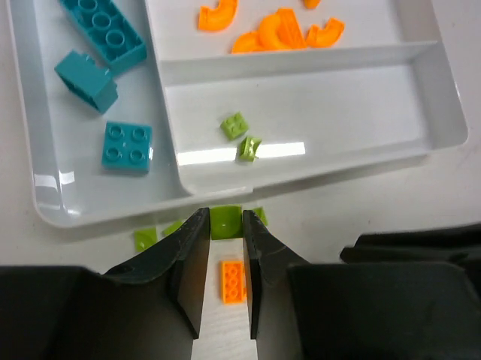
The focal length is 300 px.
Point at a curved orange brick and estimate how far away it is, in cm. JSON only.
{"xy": [248, 43], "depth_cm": 25.1}
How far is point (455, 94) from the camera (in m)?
0.270
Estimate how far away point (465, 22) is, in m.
0.333
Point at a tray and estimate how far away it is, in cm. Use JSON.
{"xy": [371, 99], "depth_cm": 28.5}
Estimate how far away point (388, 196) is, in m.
0.279
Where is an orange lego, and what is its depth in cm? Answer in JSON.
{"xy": [213, 19], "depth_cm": 24.7}
